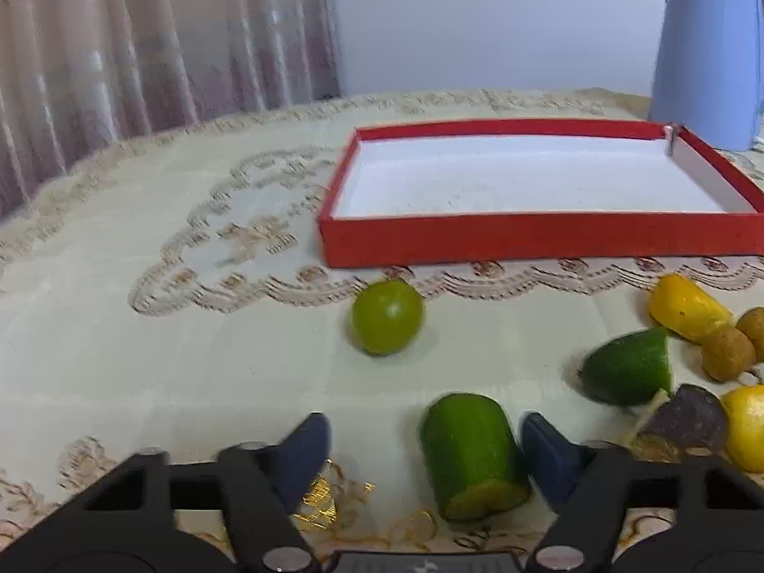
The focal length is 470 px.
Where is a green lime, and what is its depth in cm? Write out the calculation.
Pixel: (389, 311)
Endpoints: (353, 327), (424, 305)
Size in pixels = √((424 - 353)² + (327 - 305)²) = 74 px
Actual size ≈ 3.4 cm
Distance = focal length × actual size / size in pixels = 470 × 3.4 / 74 = 21.6 cm
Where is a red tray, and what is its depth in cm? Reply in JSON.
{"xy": [468, 190], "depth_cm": 34.9}
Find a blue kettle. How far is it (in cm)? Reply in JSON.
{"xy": [709, 79], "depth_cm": 41.9}
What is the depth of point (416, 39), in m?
1.158
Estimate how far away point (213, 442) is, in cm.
18.0
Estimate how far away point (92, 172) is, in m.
0.525
